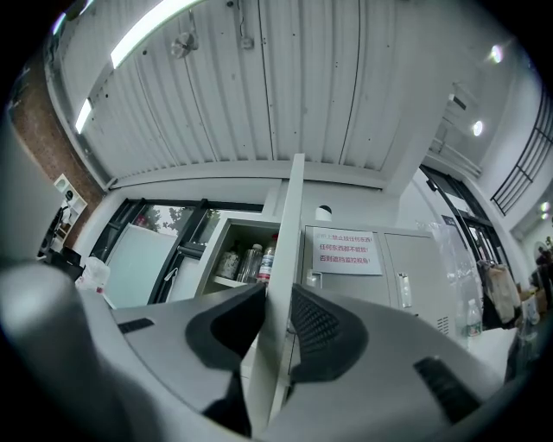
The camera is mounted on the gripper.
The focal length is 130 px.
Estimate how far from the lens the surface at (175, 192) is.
1.67 m
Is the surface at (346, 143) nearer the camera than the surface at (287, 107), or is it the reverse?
the surface at (287, 107)
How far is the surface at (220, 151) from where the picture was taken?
1.40 m
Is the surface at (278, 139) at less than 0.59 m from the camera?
no
